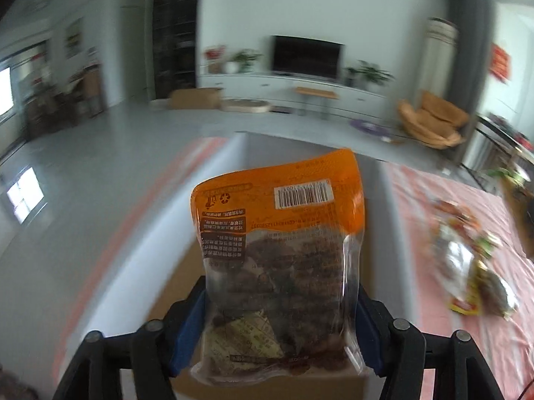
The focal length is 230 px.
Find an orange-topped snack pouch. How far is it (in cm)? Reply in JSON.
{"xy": [280, 262], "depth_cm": 10.1}
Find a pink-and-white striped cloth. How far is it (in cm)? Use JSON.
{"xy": [420, 259], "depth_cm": 37.4}
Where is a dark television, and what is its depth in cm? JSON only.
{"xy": [306, 58], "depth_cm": 228.7}
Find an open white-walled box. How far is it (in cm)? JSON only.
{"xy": [380, 232], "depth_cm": 36.1}
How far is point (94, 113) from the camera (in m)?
2.627
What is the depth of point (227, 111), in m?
2.466
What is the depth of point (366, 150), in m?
1.927
